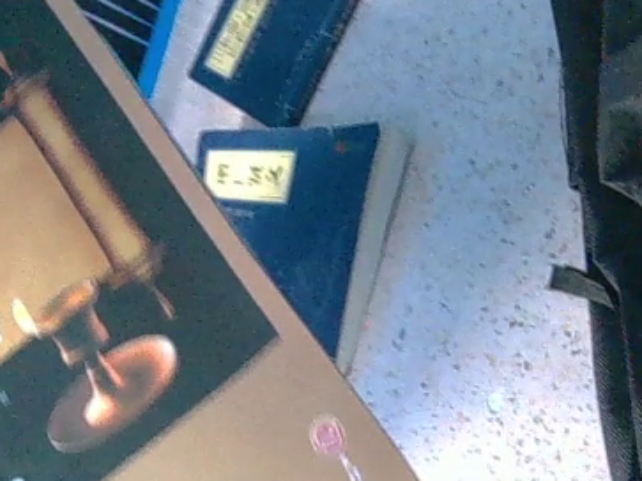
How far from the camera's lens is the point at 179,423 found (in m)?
0.16

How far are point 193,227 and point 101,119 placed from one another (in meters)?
0.04

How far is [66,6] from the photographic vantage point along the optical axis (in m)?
0.20

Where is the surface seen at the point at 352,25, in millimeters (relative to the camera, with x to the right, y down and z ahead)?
(20, -129, 432)

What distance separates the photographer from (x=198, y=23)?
61.6 centimetres

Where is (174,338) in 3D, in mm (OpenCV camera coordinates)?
(-35, 23, 165)

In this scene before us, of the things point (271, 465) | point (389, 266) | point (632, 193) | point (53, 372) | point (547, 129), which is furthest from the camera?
point (389, 266)

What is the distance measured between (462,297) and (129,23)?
20.89 inches

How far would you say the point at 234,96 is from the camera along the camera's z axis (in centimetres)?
49.2

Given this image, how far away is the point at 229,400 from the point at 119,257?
4.8cm

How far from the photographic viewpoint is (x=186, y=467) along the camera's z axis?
154mm

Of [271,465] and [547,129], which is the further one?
[547,129]

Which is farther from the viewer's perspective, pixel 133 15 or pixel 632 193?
pixel 133 15

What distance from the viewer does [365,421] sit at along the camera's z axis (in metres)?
0.14

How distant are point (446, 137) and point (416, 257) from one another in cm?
6.1

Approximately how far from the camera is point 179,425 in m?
0.16

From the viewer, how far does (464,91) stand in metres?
0.34

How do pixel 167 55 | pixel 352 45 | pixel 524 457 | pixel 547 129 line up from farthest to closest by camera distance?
pixel 167 55 → pixel 352 45 → pixel 547 129 → pixel 524 457

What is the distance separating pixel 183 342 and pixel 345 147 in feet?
0.74

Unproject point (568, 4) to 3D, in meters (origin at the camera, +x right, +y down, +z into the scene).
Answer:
(0.087, -0.083, 0.249)

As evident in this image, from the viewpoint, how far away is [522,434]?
0.856 ft

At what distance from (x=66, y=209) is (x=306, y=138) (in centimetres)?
23.0

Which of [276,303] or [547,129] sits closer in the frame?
[276,303]
